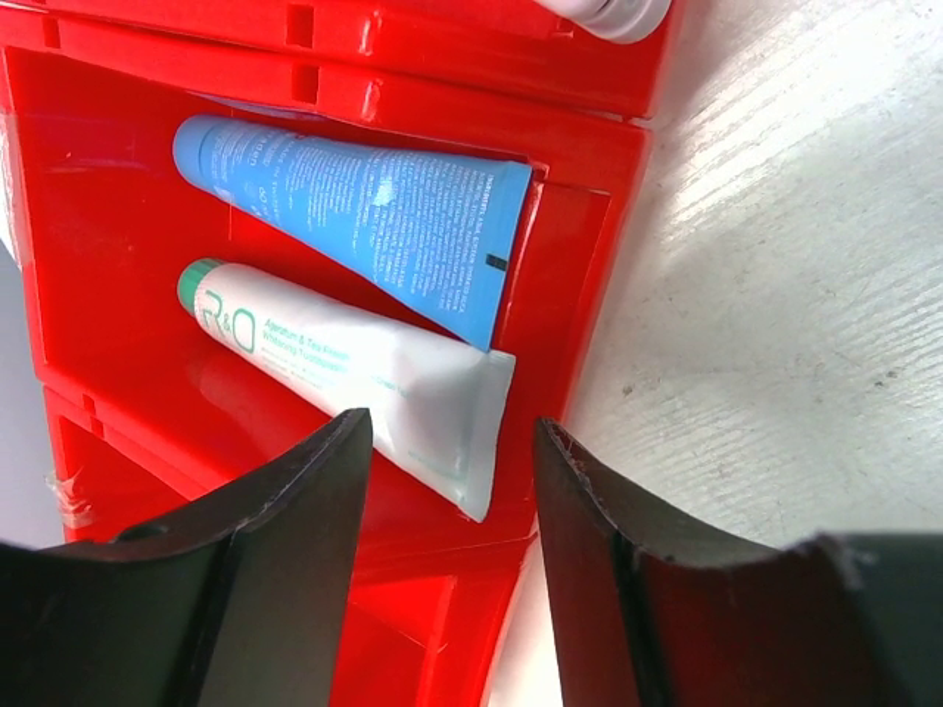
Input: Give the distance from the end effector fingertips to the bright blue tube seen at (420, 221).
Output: 5.2 cm
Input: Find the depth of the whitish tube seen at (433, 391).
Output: 14.8 cm
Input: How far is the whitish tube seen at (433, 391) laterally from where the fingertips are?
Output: left by 0.4 cm
